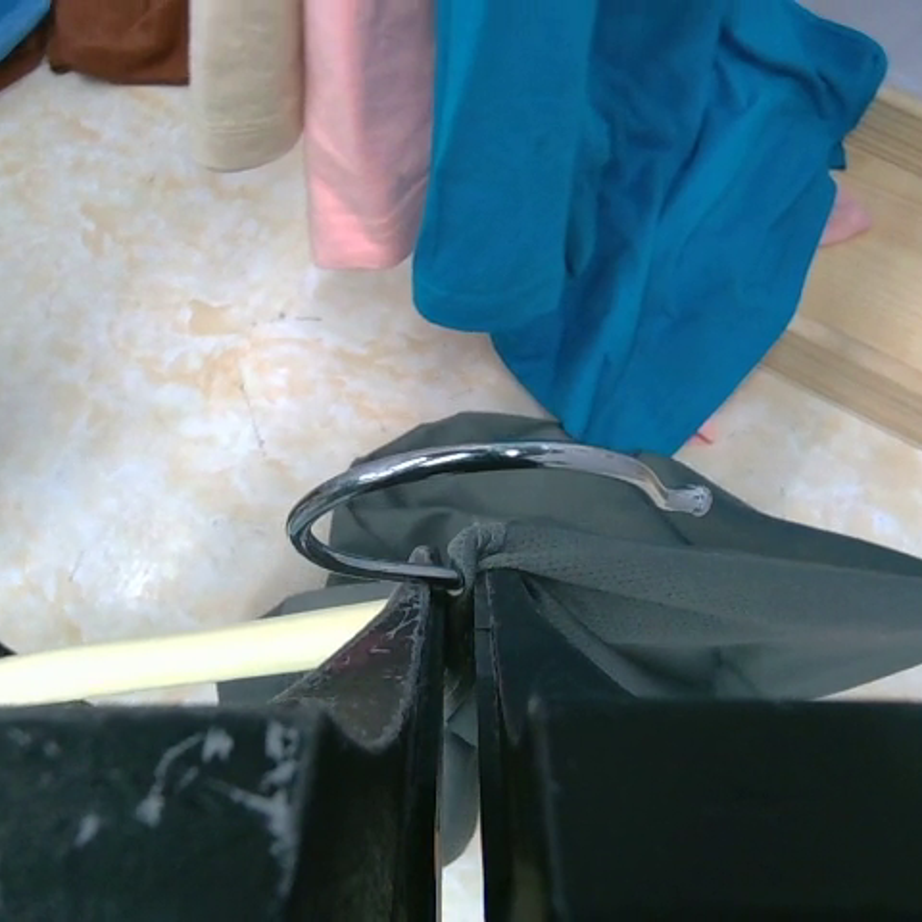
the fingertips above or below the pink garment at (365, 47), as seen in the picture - below
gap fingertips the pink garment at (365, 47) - 201 mm
